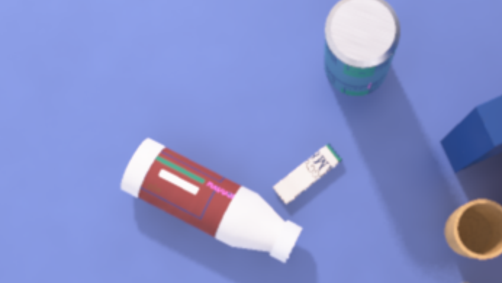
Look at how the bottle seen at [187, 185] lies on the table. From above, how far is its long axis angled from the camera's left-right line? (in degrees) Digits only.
27
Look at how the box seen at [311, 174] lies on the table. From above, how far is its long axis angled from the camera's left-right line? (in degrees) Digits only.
38
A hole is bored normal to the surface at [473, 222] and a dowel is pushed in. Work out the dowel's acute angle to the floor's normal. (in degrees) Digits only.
0
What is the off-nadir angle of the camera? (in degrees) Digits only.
8
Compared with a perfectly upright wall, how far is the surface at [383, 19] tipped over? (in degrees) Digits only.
88
